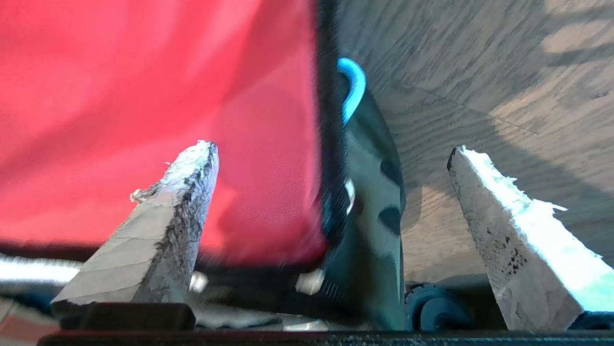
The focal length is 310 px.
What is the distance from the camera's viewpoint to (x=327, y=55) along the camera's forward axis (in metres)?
0.19

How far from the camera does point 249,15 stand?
178mm

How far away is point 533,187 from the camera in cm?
26.9

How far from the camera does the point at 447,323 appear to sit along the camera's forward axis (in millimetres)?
471
